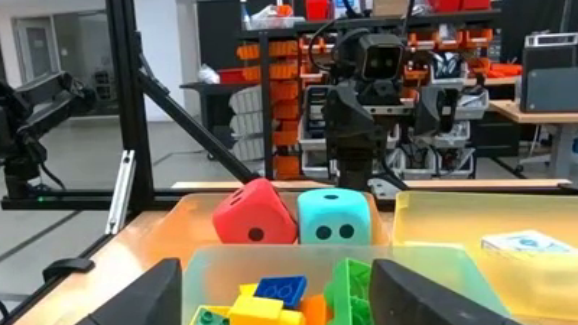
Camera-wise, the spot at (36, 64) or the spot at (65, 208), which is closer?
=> The spot at (65, 208).
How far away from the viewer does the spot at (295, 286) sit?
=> 38.8 centimetres.
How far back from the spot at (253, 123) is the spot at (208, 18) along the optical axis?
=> 181.8 centimetres.
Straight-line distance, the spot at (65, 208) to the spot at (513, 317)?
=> 71.2 centimetres.
